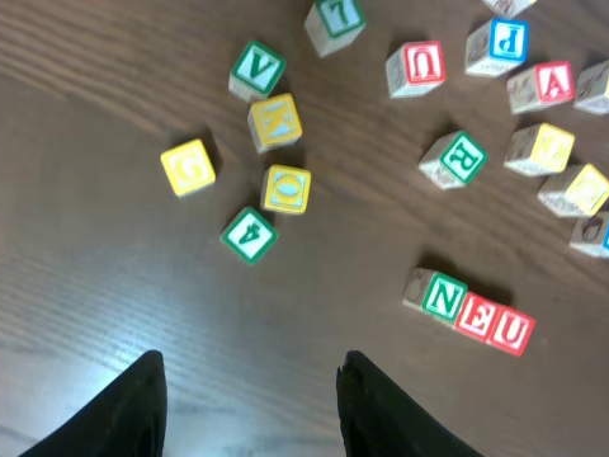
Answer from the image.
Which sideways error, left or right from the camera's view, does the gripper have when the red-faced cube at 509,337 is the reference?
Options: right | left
left
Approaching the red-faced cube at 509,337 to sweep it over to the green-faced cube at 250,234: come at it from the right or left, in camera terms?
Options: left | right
right
